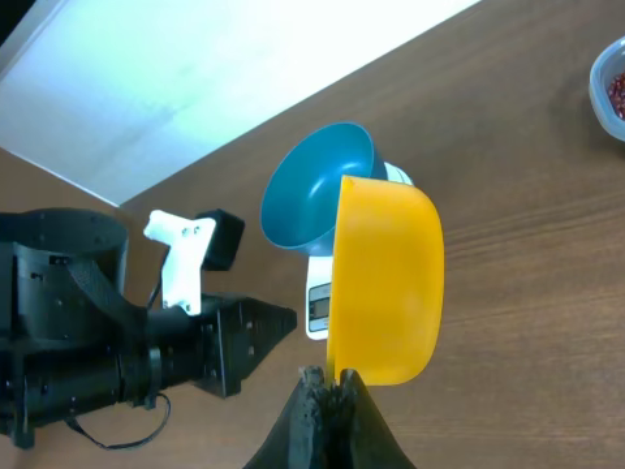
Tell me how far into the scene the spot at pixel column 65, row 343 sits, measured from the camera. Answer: 0.228 m.
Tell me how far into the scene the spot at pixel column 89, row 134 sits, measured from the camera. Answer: 0.960 m.
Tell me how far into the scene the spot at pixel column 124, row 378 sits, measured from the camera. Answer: 0.262 m.
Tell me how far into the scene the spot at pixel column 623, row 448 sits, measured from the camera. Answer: 0.285 m.
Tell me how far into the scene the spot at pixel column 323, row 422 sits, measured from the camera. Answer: 0.076 m.
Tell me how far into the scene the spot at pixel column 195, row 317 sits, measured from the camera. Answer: 0.303 m.
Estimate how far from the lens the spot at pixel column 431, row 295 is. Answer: That's 0.106 m.
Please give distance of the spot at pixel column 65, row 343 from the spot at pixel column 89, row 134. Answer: Just about 0.863 m.
